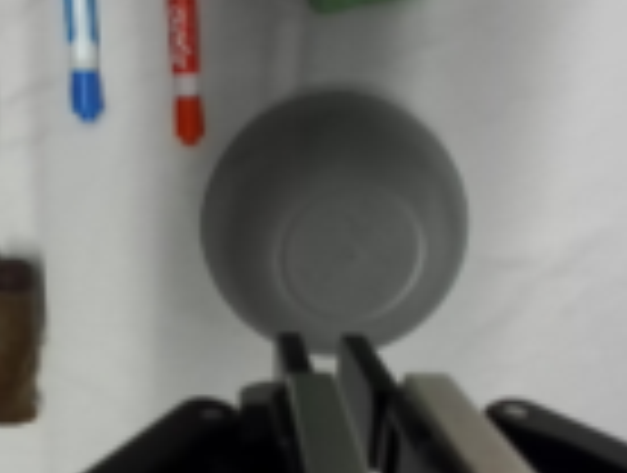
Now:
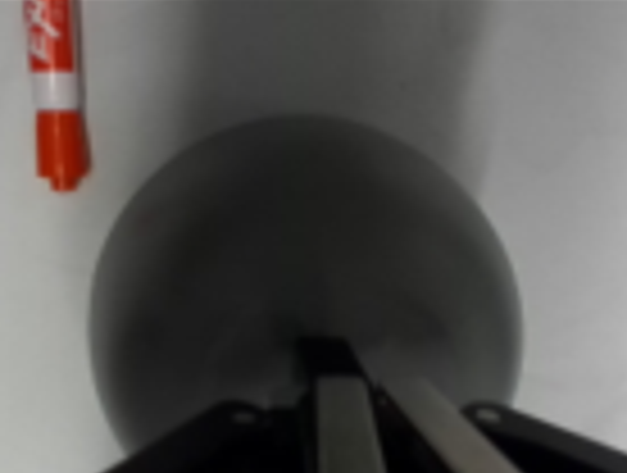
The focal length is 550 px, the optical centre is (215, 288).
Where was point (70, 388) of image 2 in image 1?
[189, 270]
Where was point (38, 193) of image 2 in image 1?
[173, 147]
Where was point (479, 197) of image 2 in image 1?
[448, 139]
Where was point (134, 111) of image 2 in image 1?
[230, 93]
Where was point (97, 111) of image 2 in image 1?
[208, 94]
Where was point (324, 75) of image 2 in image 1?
[347, 65]
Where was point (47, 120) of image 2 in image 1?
[183, 101]
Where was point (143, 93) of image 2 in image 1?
[235, 82]
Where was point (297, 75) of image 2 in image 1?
[330, 66]
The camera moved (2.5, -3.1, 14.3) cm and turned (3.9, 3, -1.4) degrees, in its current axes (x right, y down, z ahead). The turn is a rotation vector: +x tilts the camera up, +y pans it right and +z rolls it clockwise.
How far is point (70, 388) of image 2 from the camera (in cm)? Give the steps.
Match in image 1: (189, 270)
Lens distortion: small
With the camera's turn undone = (189, 270) rotated by (-3.9, -3, 1.4) degrees = (160, 306)
Parallax in x = 160 − 70 = 90 px
Pixels from centre = 160 − 215 = -55 px
Depth = (focal length × move right − pixels from centre × move ahead) ÷ parallax = (550 × 2.5 − (-55) × 14.3) ÷ 90 = (1375 − (-786.5)) ÷ 90 = 2161.5 ÷ 90 = 24.0 cm
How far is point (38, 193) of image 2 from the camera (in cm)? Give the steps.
Match in image 1: (173, 147)
Lens distortion: small
With the camera's turn undone = (173, 147) rotated by (-3.9, -3, 1.4) degrees = (148, 184)
Parallax in x = 148 − 38 = 110 px
Pixels from centre = 148 − 215 = -67 px
Depth = (focal length × move right − pixels from centre × move ahead) ÷ parallax = (550 × 2.5 − (-67) × 14.3) ÷ 110 = (1375 − (-958.1)) ÷ 110 = 2333.1 ÷ 110 = 21.2 cm
